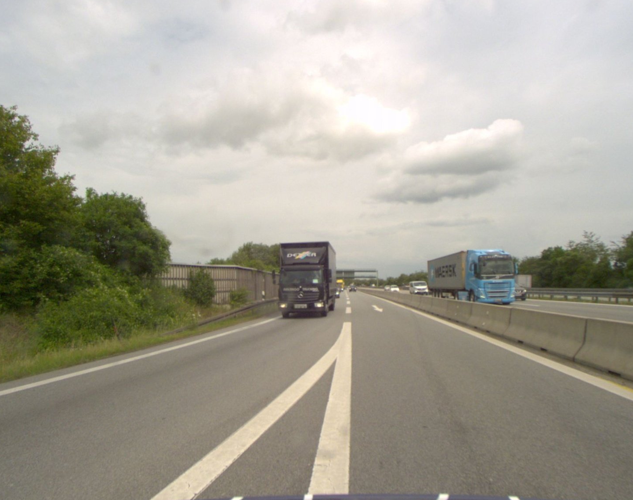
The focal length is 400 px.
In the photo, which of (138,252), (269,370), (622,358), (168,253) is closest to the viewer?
(622,358)

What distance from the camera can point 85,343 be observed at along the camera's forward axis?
1265 centimetres

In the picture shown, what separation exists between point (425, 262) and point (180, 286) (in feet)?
94.6

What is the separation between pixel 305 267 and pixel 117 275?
333 inches

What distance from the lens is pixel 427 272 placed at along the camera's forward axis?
4256cm

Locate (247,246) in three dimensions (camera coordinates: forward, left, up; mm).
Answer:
(67244, 11768, 380)

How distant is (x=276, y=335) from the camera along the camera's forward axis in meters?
13.4

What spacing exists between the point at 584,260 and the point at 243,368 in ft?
299

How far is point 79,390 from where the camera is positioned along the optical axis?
21.5 feet

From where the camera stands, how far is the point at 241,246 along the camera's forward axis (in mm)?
67940

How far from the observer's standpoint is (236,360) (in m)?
9.08

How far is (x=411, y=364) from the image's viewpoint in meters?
8.02

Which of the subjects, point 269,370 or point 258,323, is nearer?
point 269,370

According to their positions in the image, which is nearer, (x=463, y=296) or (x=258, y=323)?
(x=258, y=323)

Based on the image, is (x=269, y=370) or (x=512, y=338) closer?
(x=269, y=370)

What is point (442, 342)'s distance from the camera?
1102 cm

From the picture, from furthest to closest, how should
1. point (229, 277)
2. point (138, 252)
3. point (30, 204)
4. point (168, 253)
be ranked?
point (229, 277), point (168, 253), point (138, 252), point (30, 204)

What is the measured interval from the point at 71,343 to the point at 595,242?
305 feet

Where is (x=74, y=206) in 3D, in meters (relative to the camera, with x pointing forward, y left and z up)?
(16.64, 10.09, 1.72)

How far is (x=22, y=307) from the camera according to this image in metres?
12.8

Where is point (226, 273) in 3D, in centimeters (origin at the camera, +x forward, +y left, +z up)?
(2587, 594, -162)

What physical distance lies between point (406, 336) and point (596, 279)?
241 feet

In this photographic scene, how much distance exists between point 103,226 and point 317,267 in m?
9.57
